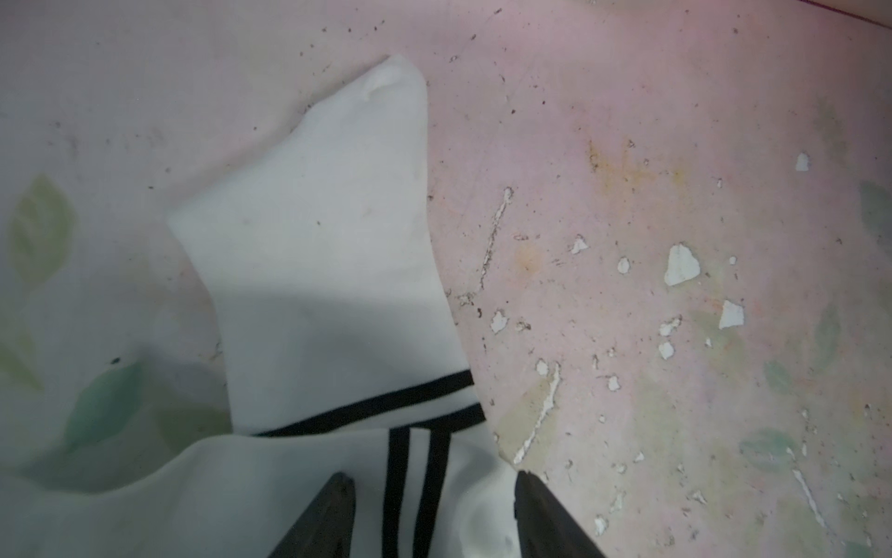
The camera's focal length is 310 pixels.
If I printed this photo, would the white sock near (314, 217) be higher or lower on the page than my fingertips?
In the photo, the white sock near (314, 217) appears higher than the fingertips.
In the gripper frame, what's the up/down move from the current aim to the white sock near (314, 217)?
Roughly 6.3 cm up.
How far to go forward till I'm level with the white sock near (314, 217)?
I'd say 4.6 cm.
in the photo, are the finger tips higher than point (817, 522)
Yes.
